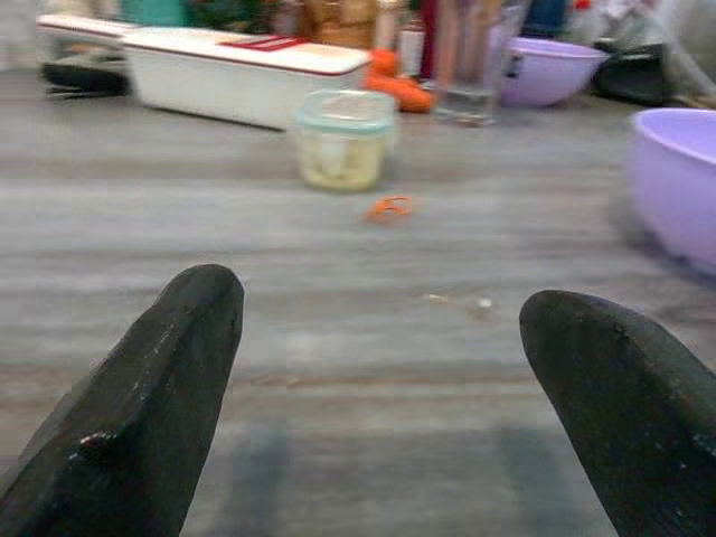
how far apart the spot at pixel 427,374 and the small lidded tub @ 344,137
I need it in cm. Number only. 15.8
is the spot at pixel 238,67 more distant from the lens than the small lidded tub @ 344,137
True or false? true
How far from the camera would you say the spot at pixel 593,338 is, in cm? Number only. 8.0
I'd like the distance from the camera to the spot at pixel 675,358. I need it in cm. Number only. 6.7
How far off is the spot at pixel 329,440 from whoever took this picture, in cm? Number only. 14.2
